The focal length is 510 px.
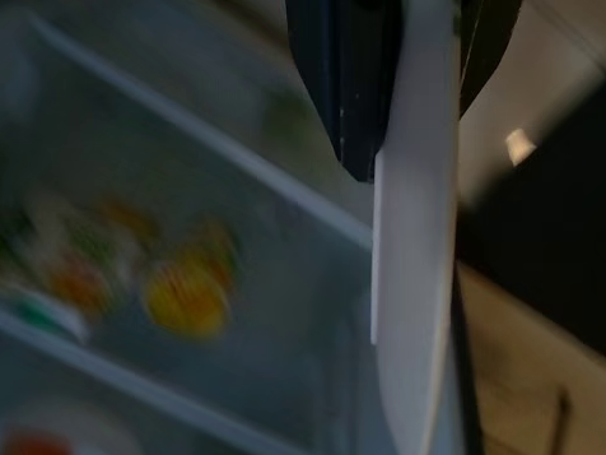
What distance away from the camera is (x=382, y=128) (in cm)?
8.4

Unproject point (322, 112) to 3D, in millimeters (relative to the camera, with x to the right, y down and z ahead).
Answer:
(3, -19, 84)

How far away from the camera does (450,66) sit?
63 mm

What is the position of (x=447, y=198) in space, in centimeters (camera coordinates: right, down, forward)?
(1.9, -0.4, 6.4)

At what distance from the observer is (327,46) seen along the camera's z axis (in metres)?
0.074

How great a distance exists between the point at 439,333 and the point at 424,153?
0.027 meters

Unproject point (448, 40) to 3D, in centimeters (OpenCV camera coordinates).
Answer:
(1.9, -2.4, 6.3)

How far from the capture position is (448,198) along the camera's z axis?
0.209 feet

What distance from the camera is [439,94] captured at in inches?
2.53

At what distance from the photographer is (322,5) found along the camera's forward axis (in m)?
0.069

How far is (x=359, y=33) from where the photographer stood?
7.1 cm

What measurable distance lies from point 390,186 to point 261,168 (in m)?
0.391

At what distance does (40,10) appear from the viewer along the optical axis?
41.2 centimetres

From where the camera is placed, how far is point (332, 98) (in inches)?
3.17

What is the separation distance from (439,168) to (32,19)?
442 millimetres
